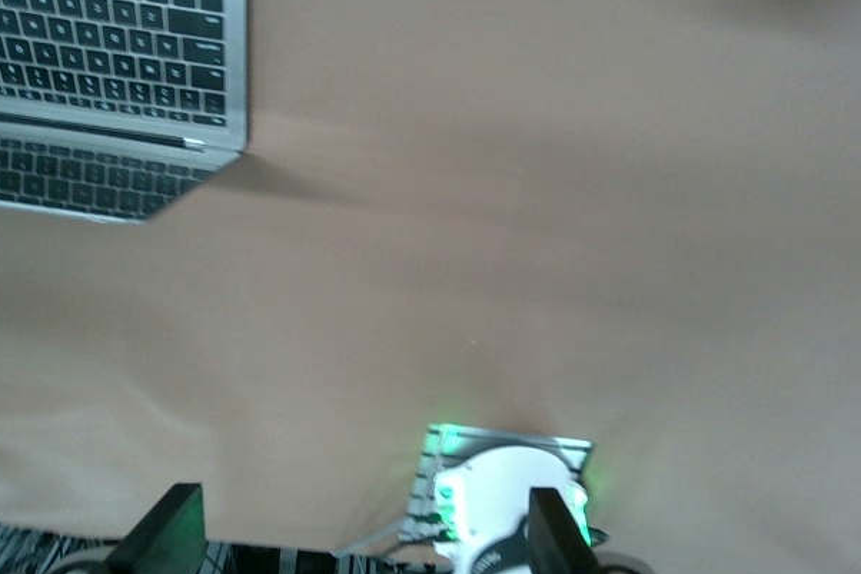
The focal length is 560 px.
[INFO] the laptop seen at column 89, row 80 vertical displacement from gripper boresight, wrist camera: Up: 19.4 centimetres
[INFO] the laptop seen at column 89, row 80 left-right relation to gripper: Left
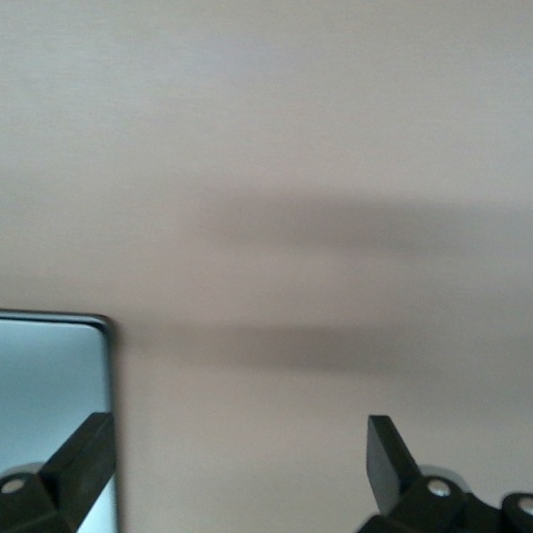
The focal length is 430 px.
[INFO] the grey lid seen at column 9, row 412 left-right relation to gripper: Left
